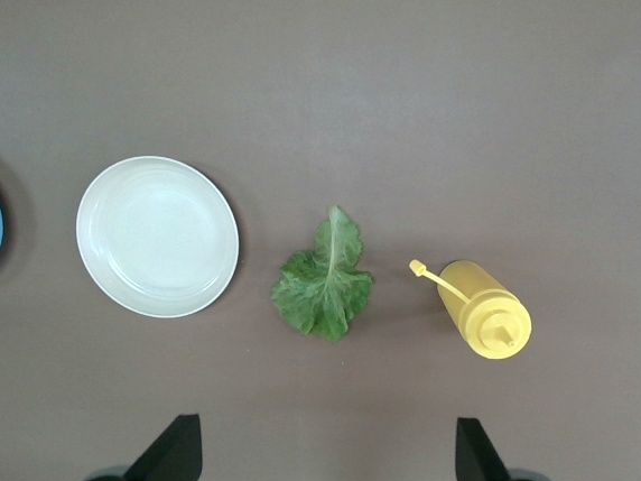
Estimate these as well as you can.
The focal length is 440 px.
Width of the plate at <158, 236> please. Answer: About 0.198 metres.
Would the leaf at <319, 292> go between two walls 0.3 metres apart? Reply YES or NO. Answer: YES.
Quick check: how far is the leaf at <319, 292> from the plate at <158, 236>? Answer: About 0.215 metres.
